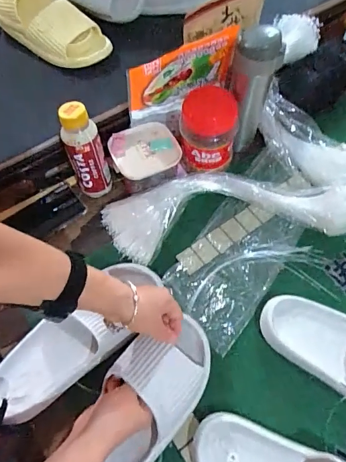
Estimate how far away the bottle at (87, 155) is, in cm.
61.3
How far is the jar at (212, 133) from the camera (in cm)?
62.6
